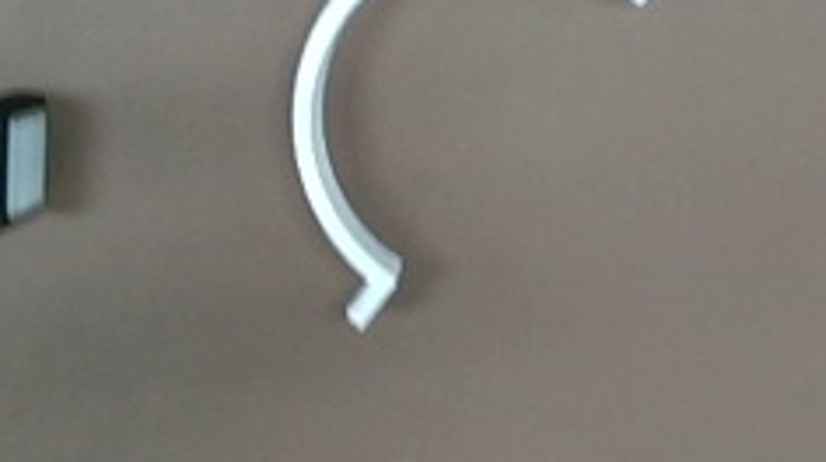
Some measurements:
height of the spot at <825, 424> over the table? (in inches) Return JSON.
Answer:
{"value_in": 0.0}
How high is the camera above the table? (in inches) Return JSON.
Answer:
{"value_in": 21.2}
